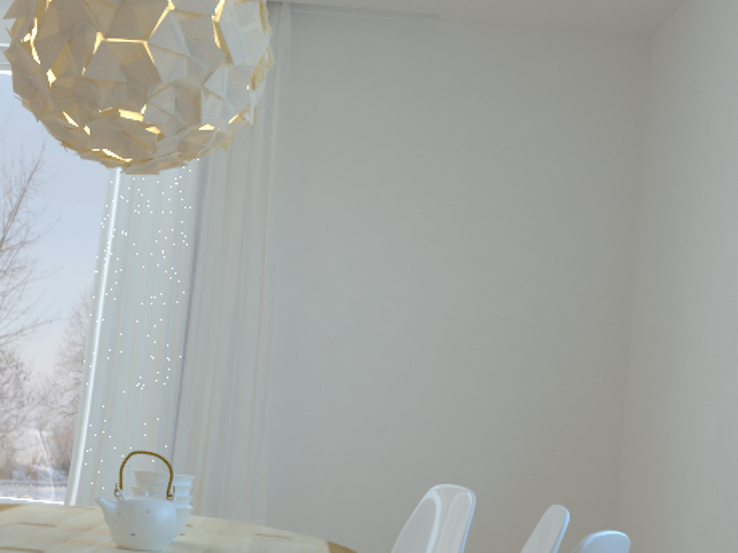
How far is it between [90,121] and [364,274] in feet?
8.43

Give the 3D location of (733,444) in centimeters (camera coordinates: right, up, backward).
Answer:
(106, -49, -423)

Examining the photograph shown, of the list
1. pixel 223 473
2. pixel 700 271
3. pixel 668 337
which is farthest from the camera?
pixel 223 473

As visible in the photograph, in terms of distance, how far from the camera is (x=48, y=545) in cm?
290

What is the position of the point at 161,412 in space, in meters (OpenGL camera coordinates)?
(-0.80, -0.53, -5.42)

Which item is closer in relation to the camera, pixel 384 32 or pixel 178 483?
pixel 178 483

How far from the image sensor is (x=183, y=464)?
17.9 feet

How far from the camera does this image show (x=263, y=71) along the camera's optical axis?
3.29 m

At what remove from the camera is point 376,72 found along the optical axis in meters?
5.75

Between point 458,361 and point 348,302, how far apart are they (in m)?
0.49

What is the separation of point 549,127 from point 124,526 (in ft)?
10.6

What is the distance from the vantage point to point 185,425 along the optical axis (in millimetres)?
5474

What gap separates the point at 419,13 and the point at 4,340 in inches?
84.1

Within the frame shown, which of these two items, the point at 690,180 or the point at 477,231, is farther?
the point at 477,231

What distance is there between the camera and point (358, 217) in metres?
5.68

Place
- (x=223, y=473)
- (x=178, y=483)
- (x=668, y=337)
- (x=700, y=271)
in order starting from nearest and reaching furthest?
(x=178, y=483) < (x=700, y=271) < (x=668, y=337) < (x=223, y=473)

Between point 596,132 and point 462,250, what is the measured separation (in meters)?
0.72

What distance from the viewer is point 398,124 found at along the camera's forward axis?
573 cm

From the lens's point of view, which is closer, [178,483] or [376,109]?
[178,483]

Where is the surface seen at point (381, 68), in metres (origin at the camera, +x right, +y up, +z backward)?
(0.05, 0.84, -5.75)

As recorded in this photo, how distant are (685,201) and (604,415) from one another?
1.02 m

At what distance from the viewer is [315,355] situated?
5.61m

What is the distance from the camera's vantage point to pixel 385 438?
5.59 metres
